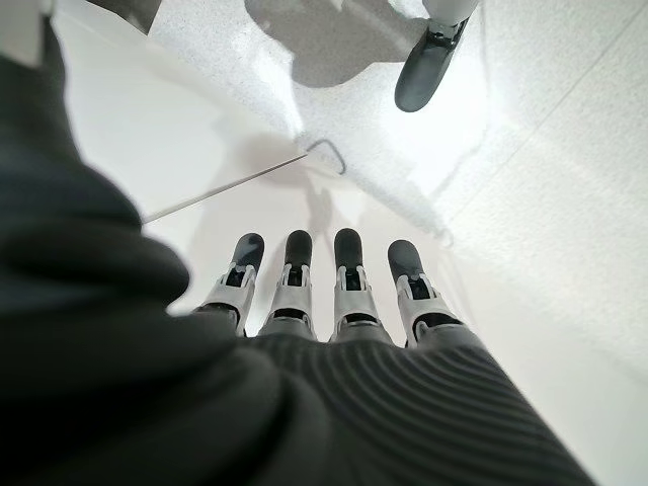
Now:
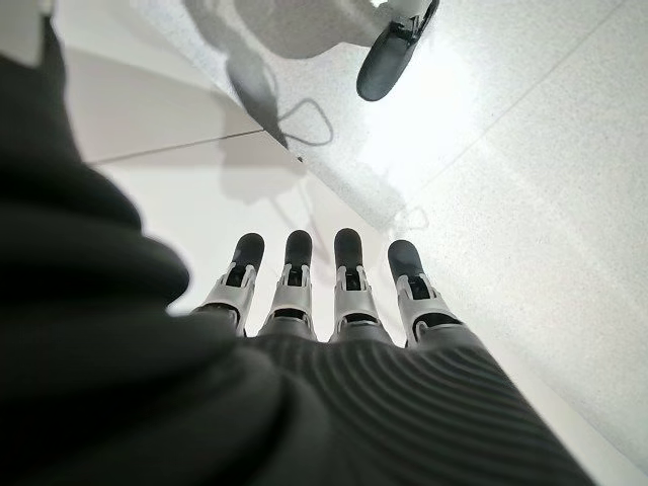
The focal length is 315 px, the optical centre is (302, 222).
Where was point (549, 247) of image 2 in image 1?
[626, 240]
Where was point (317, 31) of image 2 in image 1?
[349, 54]
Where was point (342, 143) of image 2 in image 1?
[384, 155]
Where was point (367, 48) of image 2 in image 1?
[401, 62]
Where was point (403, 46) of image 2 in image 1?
[442, 53]
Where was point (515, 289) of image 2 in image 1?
[595, 289]
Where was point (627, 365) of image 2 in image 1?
out of view
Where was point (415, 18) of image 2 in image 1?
[456, 25]
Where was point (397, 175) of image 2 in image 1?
[447, 182]
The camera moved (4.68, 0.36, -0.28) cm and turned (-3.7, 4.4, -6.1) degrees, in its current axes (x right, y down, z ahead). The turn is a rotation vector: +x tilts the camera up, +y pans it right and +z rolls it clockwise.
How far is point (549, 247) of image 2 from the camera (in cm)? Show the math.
In image 1: (626, 240)
Lens distortion: too large to triangulate
Estimated depth ~ 58.1 cm
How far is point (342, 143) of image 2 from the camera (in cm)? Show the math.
In image 1: (384, 155)
Lens distortion: small
With the camera's turn undone = (384, 155) rotated by (3.7, -4.4, 6.1) degrees = (367, 143)
Parallax in x = 367 - 342 = 25 px
Pixels from centre = 367 - 302 = 65 px
Depth = (focal length * move right - pixels from centre * move ahead) / parallax = (315 * 4.68 - 65 * (-0.28)) / 25 = (1474.2 - (-18.2)) / 25 = 1492.4 / 25 = 59.7 cm
